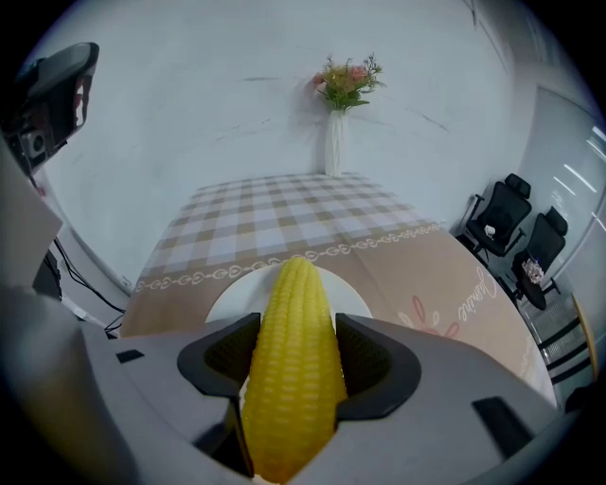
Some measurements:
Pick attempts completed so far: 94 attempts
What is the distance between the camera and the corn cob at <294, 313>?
9.2 cm.
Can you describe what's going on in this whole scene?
A gripper is holding an ear of yellow corn above a white plate on a table covered with a checked and tan cloth. A white vase of pink flowers and greenery stands at the far end against a pale wall. Black office chairs can be seen off to the right.
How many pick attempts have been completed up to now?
So far, 94 pick attempts have been completed.
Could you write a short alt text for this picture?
A gripper with black jaws holds a yellow corn cob over a table with a patterned cloth.
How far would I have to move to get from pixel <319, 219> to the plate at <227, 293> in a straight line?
19.3 cm.
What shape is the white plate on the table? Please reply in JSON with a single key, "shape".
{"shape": "round"}
